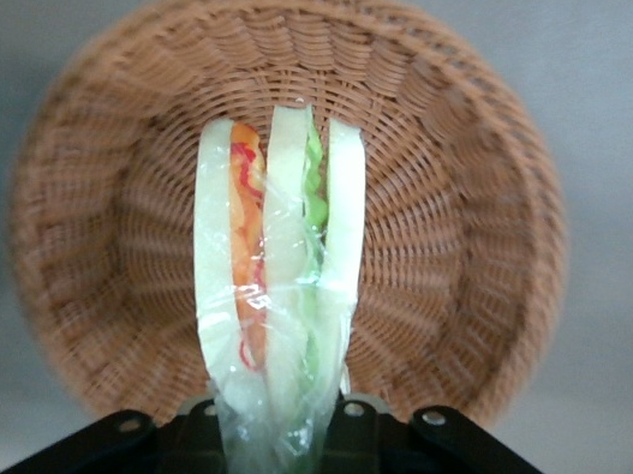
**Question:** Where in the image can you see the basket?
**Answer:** x=91, y=253

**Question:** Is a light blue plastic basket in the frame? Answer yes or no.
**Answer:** no

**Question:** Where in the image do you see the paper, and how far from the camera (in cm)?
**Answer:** paper not visible

